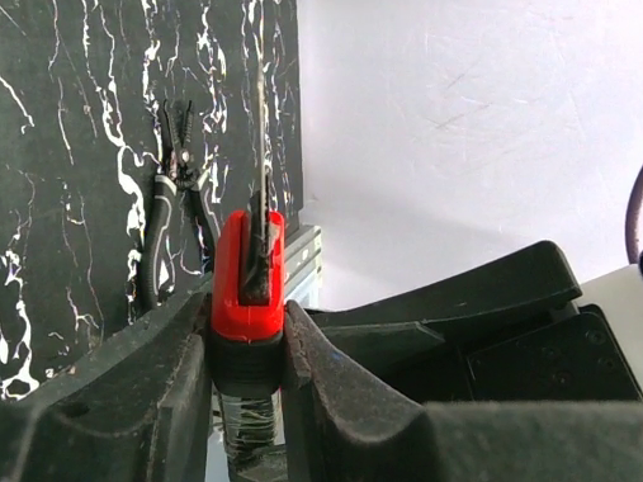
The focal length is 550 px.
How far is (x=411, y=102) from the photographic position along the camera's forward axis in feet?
2.358

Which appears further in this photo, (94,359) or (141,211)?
(141,211)

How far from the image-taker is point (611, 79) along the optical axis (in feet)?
2.148

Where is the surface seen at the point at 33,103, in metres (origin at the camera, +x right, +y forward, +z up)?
(-0.168, 0.302, 0.081)

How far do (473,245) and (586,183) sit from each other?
149mm

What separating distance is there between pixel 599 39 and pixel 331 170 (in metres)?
0.344

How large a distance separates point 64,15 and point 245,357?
0.295 meters

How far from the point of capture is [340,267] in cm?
82.0

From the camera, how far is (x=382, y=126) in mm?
737

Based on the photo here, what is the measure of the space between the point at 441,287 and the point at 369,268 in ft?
1.967

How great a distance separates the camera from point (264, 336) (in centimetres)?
11.8

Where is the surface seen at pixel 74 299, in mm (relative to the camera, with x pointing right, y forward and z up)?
(-164, 346, -39)

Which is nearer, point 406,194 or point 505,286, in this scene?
point 505,286

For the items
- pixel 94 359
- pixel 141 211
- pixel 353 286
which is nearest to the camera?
pixel 94 359

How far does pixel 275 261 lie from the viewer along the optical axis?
4.77 inches

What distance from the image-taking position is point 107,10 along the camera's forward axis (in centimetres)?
35.7

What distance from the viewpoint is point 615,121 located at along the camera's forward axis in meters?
0.666

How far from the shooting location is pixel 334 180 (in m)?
0.778

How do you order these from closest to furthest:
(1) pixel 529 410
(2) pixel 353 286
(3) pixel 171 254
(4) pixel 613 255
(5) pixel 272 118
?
(1) pixel 529 410
(3) pixel 171 254
(5) pixel 272 118
(4) pixel 613 255
(2) pixel 353 286

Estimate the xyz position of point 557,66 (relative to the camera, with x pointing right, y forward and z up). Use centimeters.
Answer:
(26.8, 66.5, 20.0)

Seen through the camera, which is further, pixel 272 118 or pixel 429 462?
pixel 272 118

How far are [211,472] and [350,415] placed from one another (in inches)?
21.15

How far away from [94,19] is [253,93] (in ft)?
0.832
